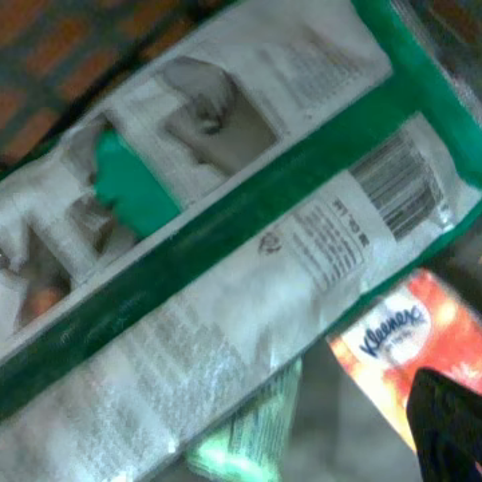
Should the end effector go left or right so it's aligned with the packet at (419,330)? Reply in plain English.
That's right.
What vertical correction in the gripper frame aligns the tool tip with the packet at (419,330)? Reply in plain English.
Go 4.1 centimetres down.
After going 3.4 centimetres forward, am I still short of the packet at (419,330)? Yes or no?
Yes
